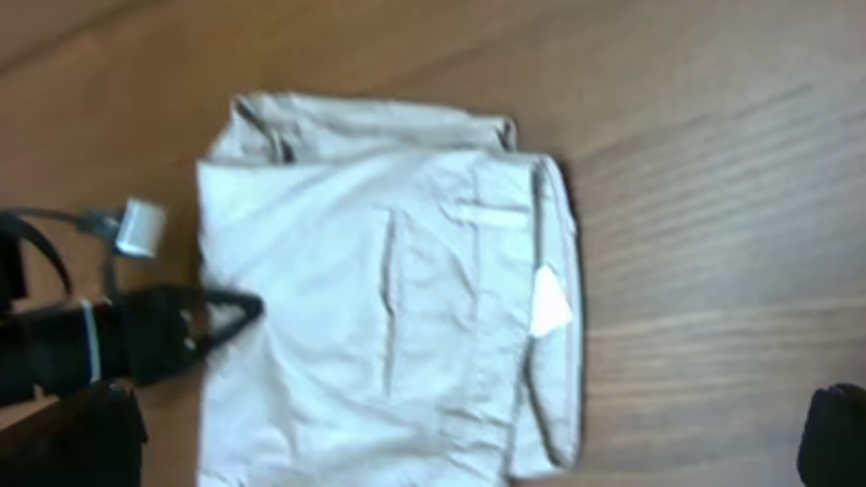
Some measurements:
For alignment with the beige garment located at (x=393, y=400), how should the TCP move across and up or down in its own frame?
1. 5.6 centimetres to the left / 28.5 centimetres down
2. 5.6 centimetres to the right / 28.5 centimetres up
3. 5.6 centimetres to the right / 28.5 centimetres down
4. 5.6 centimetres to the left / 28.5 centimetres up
1.
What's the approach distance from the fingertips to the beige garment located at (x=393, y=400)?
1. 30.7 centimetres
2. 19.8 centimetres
1.
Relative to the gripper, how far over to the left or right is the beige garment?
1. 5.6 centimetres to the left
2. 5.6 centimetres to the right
1.
